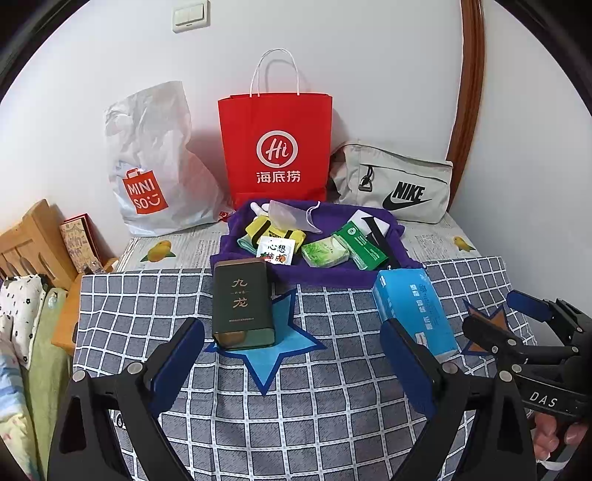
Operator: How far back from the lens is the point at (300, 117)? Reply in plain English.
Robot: Estimated at 0.390 meters.
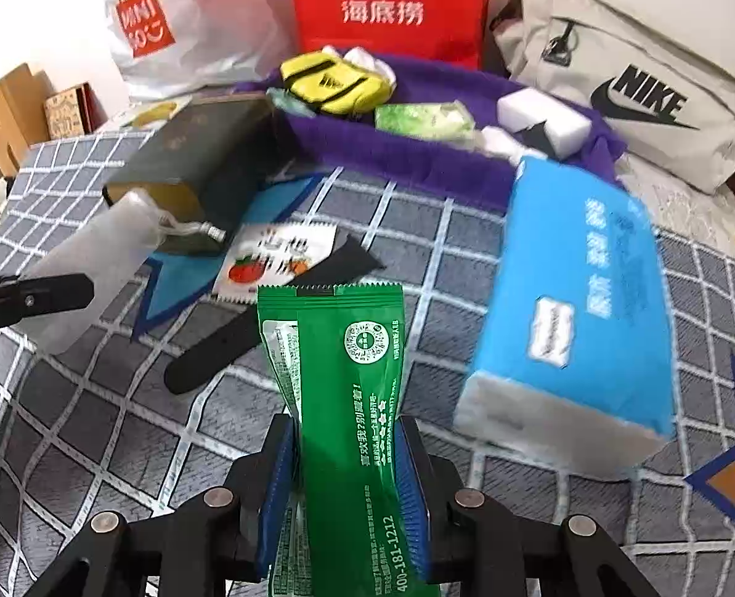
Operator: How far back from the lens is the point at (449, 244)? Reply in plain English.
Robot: Estimated at 0.233 meters.
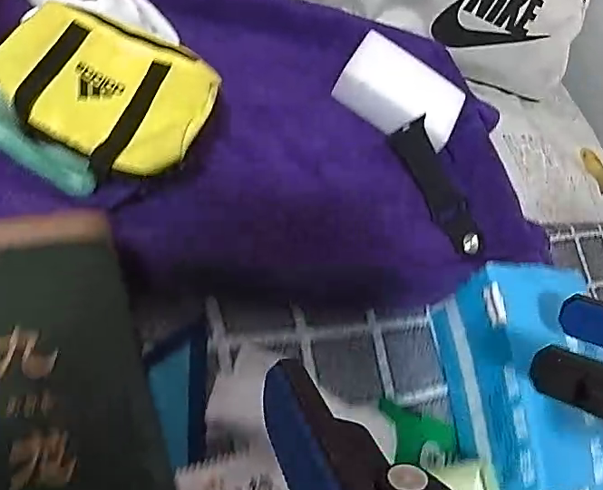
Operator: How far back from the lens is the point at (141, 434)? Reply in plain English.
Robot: Estimated at 0.153 meters.
